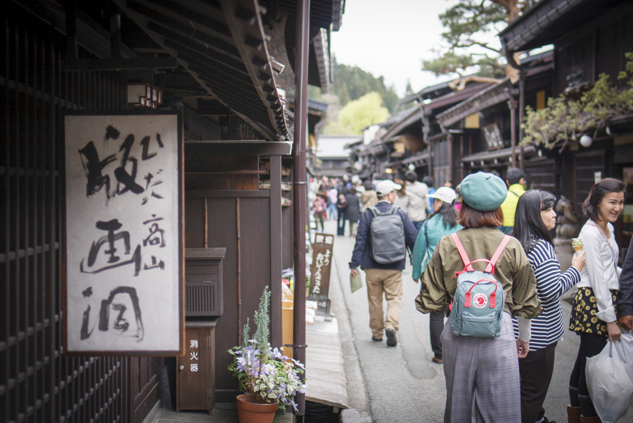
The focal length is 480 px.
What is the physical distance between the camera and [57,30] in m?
3.04

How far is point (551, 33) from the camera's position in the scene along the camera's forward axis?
11422 mm

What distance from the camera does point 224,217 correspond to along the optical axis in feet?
16.1

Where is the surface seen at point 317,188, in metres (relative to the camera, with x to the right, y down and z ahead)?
(0.05, -1.30, 27.30)

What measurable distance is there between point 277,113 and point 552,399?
4500 mm

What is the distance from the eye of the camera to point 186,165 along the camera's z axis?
4926 mm

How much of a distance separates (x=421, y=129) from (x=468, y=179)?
75.7 feet

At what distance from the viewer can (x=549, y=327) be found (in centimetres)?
395

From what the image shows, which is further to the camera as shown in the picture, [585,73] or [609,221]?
[585,73]

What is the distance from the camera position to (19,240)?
2.59 m

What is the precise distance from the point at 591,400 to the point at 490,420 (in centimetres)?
149

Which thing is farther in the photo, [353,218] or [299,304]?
[353,218]

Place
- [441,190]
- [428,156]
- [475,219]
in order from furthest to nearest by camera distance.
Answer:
1. [428,156]
2. [441,190]
3. [475,219]

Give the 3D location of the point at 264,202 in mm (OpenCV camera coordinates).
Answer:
(-523, -94, 4883)

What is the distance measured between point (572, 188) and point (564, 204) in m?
1.18

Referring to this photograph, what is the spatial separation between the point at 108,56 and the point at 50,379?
2.48 metres

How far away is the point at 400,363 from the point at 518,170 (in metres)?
4.48

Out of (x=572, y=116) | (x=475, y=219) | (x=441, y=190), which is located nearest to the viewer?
(x=475, y=219)

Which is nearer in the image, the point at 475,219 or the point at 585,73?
the point at 475,219

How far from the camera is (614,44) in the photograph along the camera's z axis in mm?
9453

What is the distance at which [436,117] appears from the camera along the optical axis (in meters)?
20.0

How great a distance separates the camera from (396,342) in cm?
738

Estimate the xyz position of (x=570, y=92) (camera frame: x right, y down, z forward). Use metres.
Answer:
(5.17, -2.42, 9.83)
